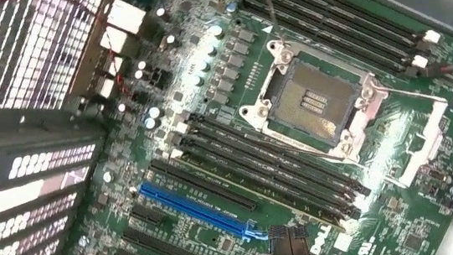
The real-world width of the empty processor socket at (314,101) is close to 0.059 m.
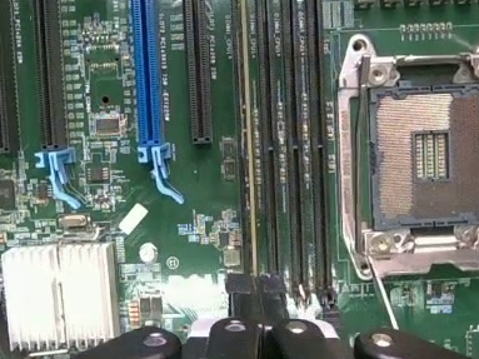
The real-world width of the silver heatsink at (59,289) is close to 0.045 m.
